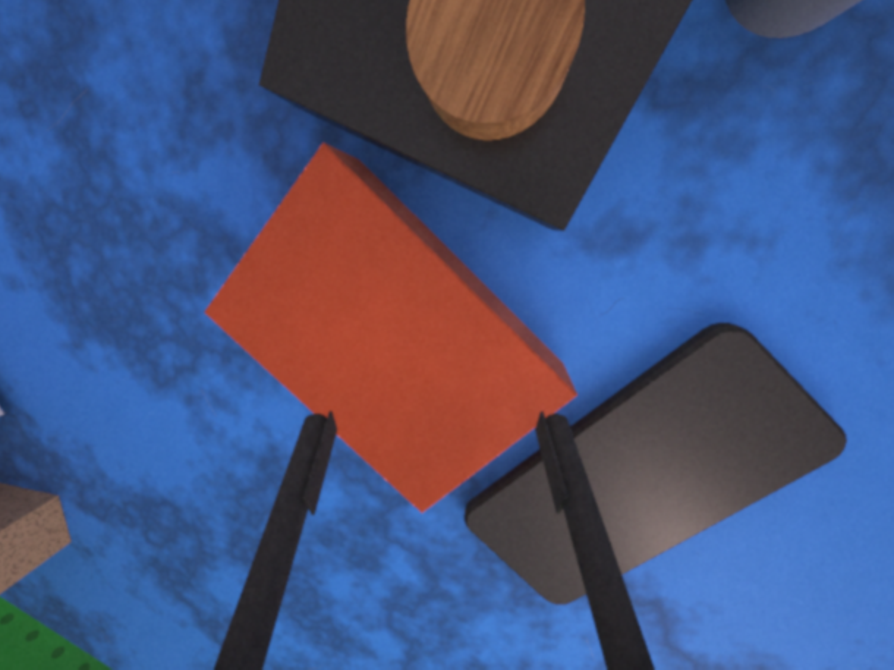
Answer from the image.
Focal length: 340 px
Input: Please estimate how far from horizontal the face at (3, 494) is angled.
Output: 90 degrees
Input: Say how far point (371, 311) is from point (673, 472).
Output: 15.2 cm
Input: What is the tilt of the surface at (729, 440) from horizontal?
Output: 0 degrees
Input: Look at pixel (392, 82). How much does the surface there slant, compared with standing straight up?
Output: 90 degrees
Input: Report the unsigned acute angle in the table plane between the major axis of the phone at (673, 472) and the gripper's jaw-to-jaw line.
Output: 47 degrees
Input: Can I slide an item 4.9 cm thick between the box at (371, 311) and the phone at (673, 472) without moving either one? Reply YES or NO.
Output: NO
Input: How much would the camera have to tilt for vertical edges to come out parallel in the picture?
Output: 70 degrees
